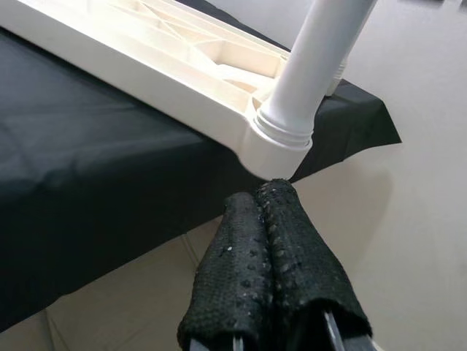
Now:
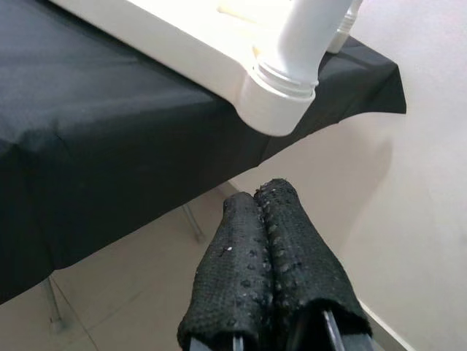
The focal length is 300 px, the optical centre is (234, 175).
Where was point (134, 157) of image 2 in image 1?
[140, 190]
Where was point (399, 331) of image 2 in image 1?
out of view
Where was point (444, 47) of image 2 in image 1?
[422, 85]
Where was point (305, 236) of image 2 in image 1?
on the gripper
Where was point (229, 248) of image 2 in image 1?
on the gripper
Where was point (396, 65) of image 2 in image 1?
[381, 102]
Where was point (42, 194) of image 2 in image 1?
[57, 223]
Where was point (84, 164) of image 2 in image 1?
[95, 197]
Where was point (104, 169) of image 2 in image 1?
[113, 201]
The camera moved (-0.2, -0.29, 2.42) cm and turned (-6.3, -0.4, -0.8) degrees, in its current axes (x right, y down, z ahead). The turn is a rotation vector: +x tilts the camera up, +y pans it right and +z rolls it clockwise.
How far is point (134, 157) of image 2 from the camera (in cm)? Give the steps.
Match in image 1: (140, 190)
Lens distortion: small
Corrected for the turn = (140, 190) rotated by (6.3, 0.4, 0.8) degrees = (142, 156)
Disparity in x = 142 - 134 = 8 px, too small to triangulate
Depth: about 22.1 cm
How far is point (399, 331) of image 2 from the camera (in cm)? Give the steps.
Match in image 1: out of view, so can't triangulate
Depth: about 84.8 cm
